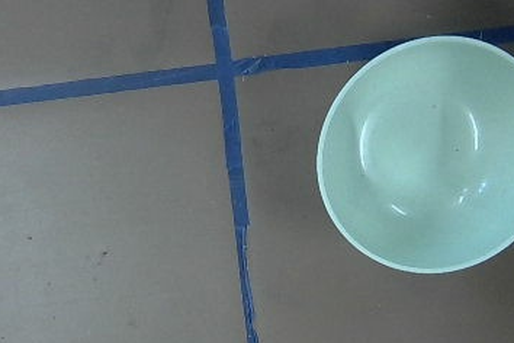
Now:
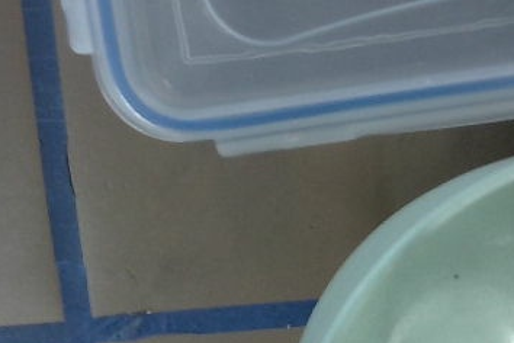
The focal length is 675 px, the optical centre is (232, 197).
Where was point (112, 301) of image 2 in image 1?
[243, 49]
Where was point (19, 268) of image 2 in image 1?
[189, 30]
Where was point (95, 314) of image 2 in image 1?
[233, 58]
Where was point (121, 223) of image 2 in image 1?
[248, 0]
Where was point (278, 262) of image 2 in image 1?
[340, 21]
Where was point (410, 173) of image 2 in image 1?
out of view
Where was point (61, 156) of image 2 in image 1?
out of view
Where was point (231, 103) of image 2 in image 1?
out of view
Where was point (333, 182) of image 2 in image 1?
out of view
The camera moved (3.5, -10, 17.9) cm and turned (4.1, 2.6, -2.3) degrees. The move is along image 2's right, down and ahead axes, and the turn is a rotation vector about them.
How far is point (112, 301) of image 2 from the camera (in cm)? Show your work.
Same point in image 1: (243, 49)
Lens distortion: small
Without the rotation = (243, 49) rotated by (-4.1, -2.6, 2.3) degrees = (217, 99)
Parallax in y = 99 - 301 = -202 px
Pixels from centre = 99 - 197 = -98 px
Depth = (focal length * move down - pixels from centre * move ahead) / parallax = (675 * (-10) - (-98) * 17.9) / (-202) = (-6750 - (-1754.2)) / (-202) = -4995.8 / (-202) = 24.7 cm
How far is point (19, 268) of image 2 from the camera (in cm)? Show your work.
Same point in image 1: (189, 30)
Lens distortion: small
Without the rotation = (189, 30) rotated by (-4.1, -2.6, 2.3) degrees = (165, 78)
Parallax in y = 78 - 268 = -190 px
Pixels from centre = 78 - 197 = -119 px
Depth = (focal length * move down - pixels from centre * move ahead) / parallax = (675 * (-10) - (-119) * 17.9) / (-190) = (-6750 - (-2130.1)) / (-190) = -4619.9 / (-190) = 24.3 cm
